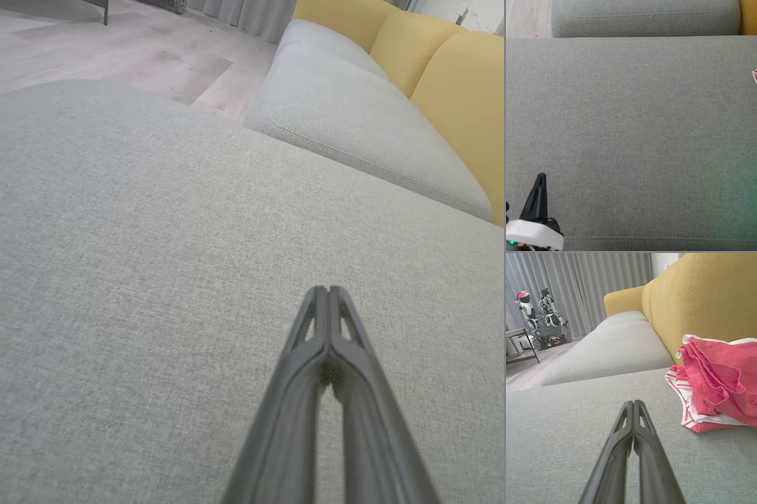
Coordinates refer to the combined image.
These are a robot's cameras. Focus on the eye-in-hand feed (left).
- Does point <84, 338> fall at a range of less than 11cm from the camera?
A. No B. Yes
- A
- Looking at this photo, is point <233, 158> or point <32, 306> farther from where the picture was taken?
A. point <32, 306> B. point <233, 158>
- B
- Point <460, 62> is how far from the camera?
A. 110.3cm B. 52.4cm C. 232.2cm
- A
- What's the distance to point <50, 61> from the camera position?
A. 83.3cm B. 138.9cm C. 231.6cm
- B
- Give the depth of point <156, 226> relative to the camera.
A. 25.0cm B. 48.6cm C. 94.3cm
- A
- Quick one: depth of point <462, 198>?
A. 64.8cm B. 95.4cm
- A
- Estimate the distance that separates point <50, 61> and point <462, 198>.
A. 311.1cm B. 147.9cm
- B
